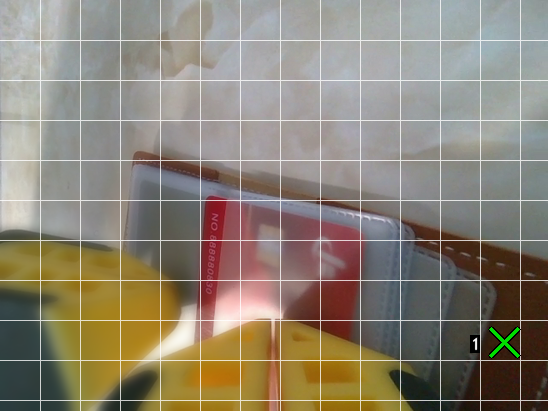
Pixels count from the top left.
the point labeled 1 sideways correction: Right: 4.4 cm
